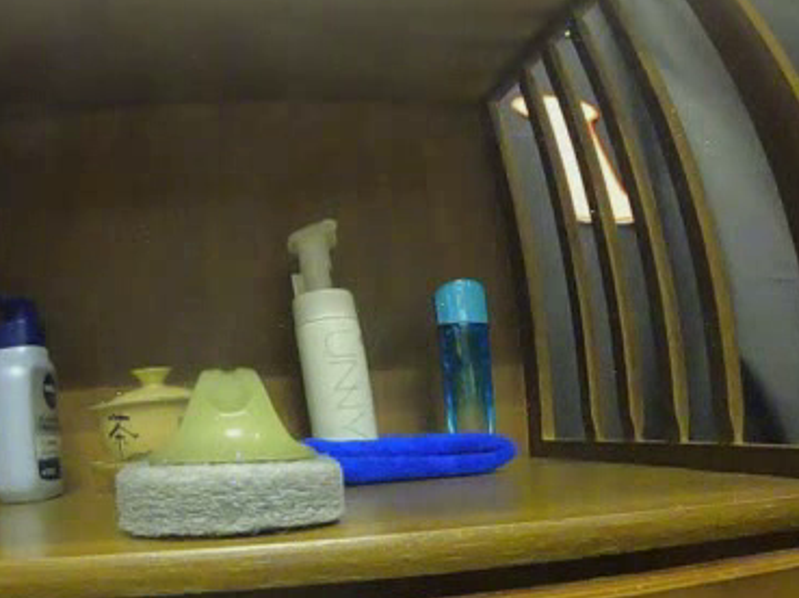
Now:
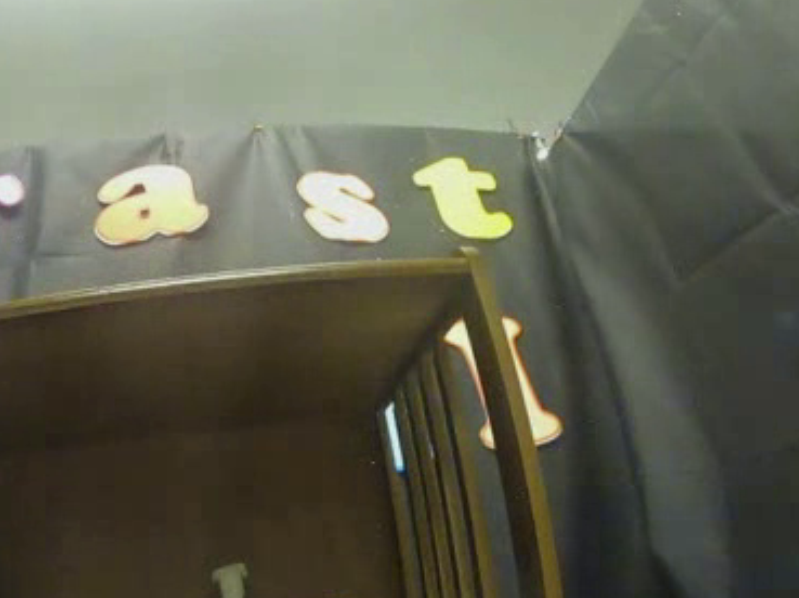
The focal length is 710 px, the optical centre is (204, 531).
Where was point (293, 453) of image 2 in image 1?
[388, 132]
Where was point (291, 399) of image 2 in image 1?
[398, 52]
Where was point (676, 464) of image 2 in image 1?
[769, 272]
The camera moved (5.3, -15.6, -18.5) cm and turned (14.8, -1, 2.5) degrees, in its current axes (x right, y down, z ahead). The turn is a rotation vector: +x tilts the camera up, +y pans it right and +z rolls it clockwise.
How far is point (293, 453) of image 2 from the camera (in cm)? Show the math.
Match in image 1: (388, 132)
Lens distortion: too large to triangulate
Depth ≈ 75.7 cm
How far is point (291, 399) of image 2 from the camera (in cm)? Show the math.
Match in image 1: (398, 52)
Lens distortion: too large to triangulate
Depth ≈ 67.6 cm
